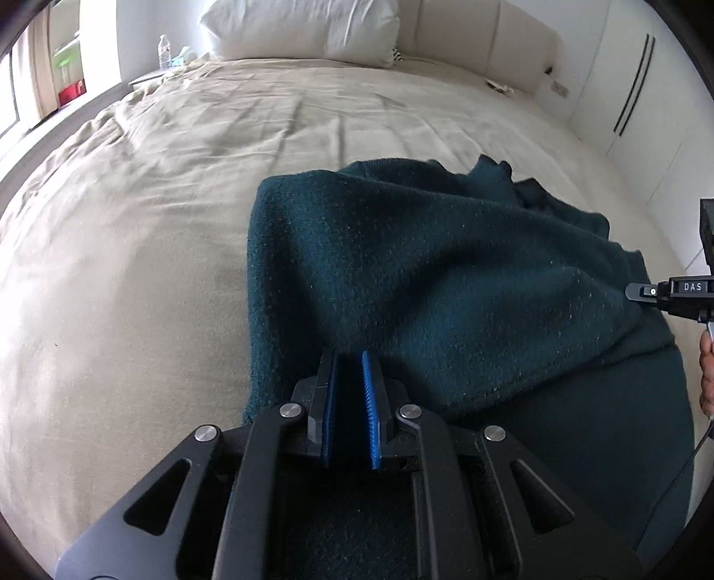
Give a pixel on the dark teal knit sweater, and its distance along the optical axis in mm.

(447, 276), 137 millimetres

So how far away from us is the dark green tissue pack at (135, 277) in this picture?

Not visible.

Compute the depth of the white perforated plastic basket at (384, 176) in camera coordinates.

No white perforated plastic basket visible.

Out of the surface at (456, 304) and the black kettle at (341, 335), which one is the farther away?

Not in this picture.

